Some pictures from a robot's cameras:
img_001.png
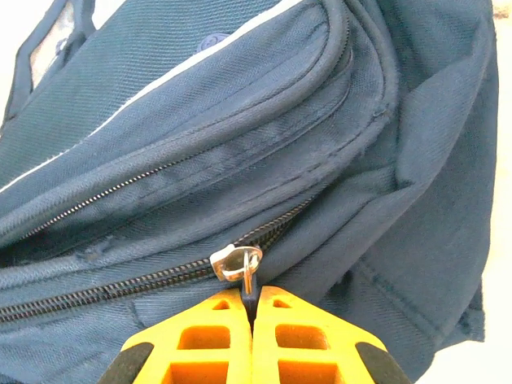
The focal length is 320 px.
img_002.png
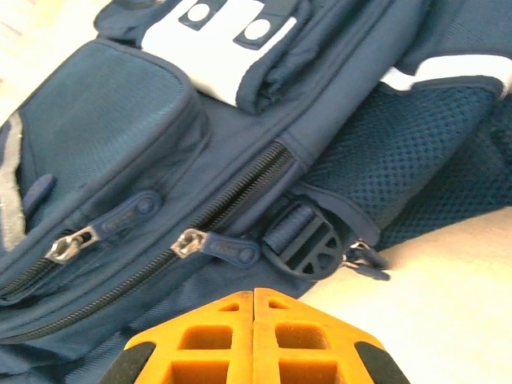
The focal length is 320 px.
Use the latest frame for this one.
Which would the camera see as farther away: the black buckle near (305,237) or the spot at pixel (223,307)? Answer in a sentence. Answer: Measured from the camera, the farther of the black buckle near (305,237) and the spot at pixel (223,307) is the black buckle near (305,237).
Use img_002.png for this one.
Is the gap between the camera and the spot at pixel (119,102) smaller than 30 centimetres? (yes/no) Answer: Yes
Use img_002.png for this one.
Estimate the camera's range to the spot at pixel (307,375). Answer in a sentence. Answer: The spot at pixel (307,375) is at a depth of 6.0 centimetres.
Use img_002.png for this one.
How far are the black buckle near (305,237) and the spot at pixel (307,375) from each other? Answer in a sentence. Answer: Measured point to point, the black buckle near (305,237) and the spot at pixel (307,375) are 8.6 centimetres apart.
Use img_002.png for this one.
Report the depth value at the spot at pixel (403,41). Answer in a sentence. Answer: The camera sees the spot at pixel (403,41) at a depth of 14.7 centimetres.
